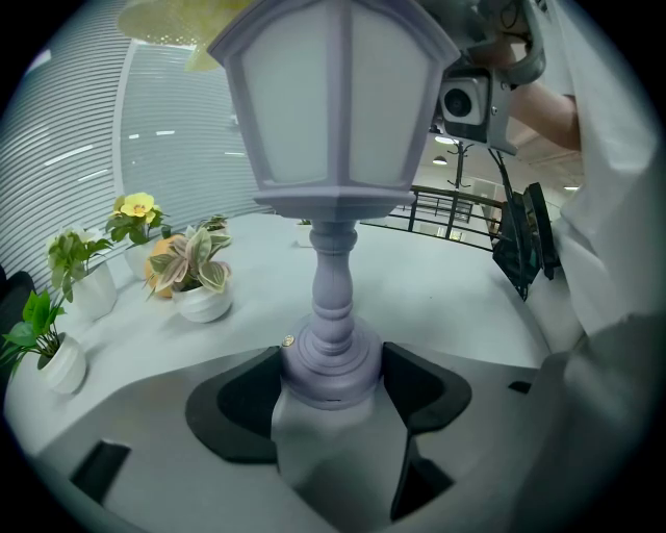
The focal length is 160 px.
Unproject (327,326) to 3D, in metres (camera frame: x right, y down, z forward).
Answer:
(-0.003, 0.033, 0.084)

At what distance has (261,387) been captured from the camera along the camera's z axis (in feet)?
0.24

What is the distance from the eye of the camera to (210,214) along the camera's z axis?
628 mm

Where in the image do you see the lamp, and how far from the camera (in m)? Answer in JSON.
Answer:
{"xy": [336, 135], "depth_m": 0.038}

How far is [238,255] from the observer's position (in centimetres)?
28.2

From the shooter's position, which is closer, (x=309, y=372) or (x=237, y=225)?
(x=309, y=372)

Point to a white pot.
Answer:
[196,279]

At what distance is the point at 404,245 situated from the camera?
0.34m

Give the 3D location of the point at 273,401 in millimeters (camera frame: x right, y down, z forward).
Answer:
(-40, 91, 83)

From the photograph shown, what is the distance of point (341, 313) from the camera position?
0.08 m

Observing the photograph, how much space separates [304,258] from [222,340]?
0.18 metres

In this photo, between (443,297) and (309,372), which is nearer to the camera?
(309,372)

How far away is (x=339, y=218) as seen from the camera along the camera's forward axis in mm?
56

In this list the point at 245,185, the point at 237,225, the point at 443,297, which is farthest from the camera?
the point at 245,185

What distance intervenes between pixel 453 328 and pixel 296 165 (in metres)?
0.19

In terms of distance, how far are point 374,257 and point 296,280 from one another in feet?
0.48

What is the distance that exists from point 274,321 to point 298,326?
0.154ft

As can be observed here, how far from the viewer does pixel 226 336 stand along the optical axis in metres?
0.12

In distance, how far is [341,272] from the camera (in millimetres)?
75
